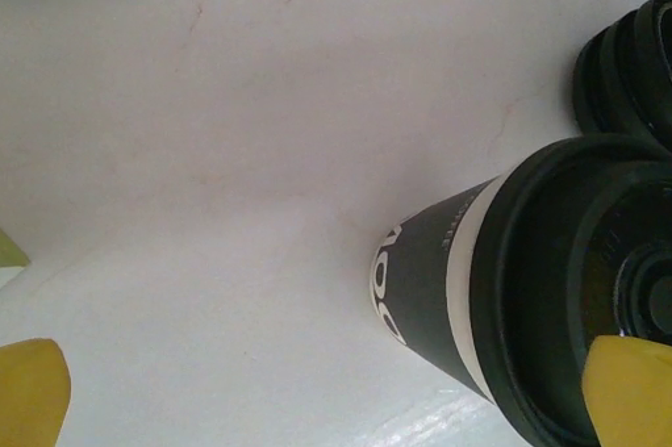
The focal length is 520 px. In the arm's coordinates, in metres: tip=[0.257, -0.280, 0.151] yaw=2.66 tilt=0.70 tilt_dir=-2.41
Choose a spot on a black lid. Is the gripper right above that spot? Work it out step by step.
Black lid: pixel (606, 238)
Spot straight below the gripper: (235, 316)
Gap right in the image ~ 0.073 m
Gap up in the image ~ 0.025 m
Image right, in the arm's axes = (cos(yaw), sin(yaw)) = (cos(2.66), sin(2.66)) = (-0.886, 0.463)
Image up, in the arm's axes = (-sin(yaw), cos(yaw)) = (-0.463, -0.886)
Move = gap right * image right + gap up * image up = 0.073 * (-0.886, 0.463) + 0.025 * (-0.463, -0.886) = (-0.076, 0.012) m
Target = tip + move = (0.257, -0.280) + (-0.076, 0.012) = (0.181, -0.268) m
Distance to move = sqrt((-0.076)**2 + 0.012**2) = 0.077 m
Lined up (within 0.02 m)? 0.077 >= 0.02, so no
